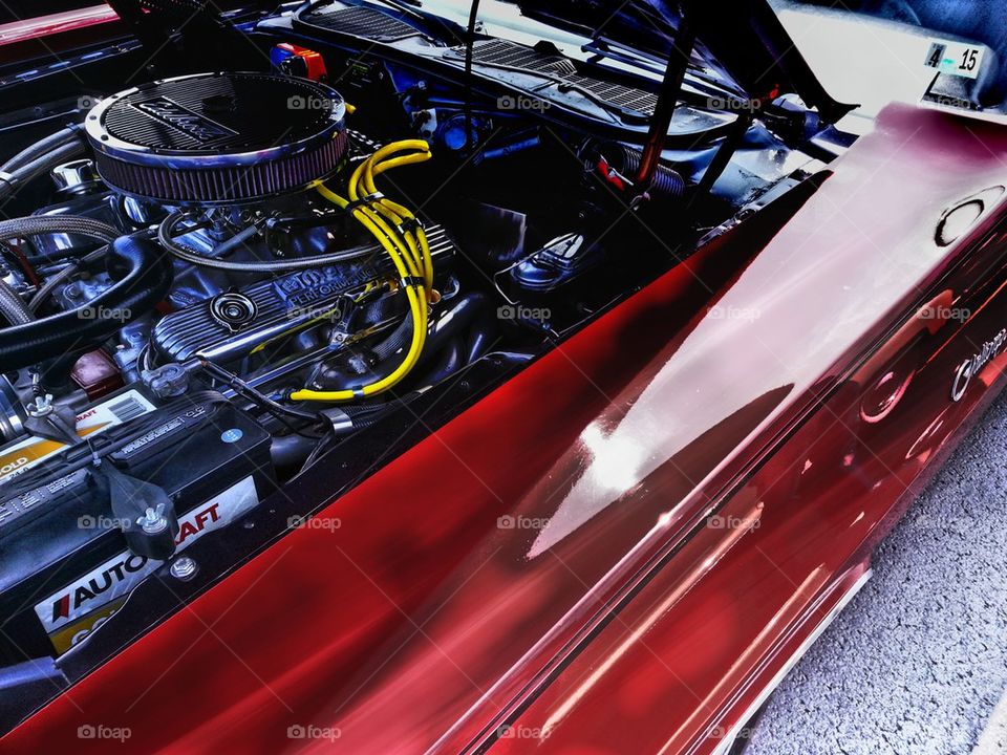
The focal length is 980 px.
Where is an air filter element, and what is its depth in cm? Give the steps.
Pixel: (218, 136)
Edges: (92, 145), (344, 130)
Apparent size = √((344 - 92)² + (145 - 130)²) = 252 px
Physical size ≈ 32.0 cm
Depth = focal length × physical size / apparent size = 980 × 32.0 / 252 = 124.4 cm
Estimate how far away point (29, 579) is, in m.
0.915
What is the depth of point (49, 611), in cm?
94.1
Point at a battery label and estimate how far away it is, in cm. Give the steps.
Pixel: (137, 565)
Edges: (43, 624), (253, 488)
Apparent size = √((253 - 43)² + (624 - 488)²) = 250 px
Physical size ≈ 25.1 cm
Depth = focal length × physical size / apparent size = 980 × 25.1 / 250 = 98.4 cm
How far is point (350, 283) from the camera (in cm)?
130.0
